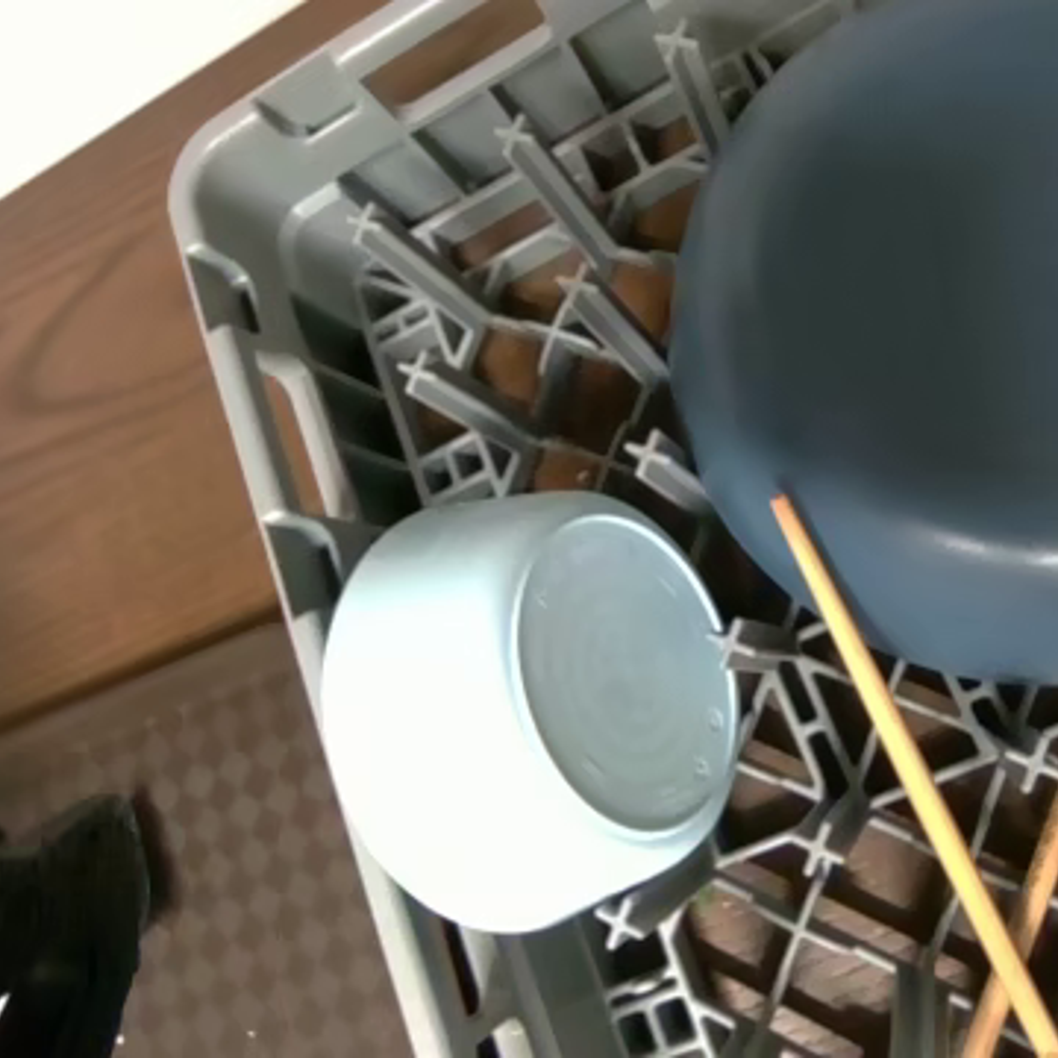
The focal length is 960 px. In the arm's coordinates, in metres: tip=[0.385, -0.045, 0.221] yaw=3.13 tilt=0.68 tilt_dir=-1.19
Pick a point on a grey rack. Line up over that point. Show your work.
Grey rack: pixel (368, 312)
Spot straight below the gripper: (850, 765)
Error right in the image ≈ -0.179 m
Error up in the image ≈ 0.169 m
Image right, in the arm's axes = (cos(yaw), sin(yaw)) = (cos(3.13), sin(3.13)) = (-1.000, 0.012)
Image up, in the arm's axes = (-sin(yaw), cos(yaw)) = (-0.012, -1.000)
Move = error right · image right + error up · image up = -0.179 · (-1.000, 0.012) + 0.169 · (-0.012, -1.000) = (0.177, -0.171) m
Target = tip + move = (0.385, -0.045) + (0.177, -0.171) = (0.562, -0.216) m
Distance to move = √(0.177² + (-0.171)²) = 0.246 m
Lined up before the move (within 0.02 m)? 0.246 ≥ 0.02, so no
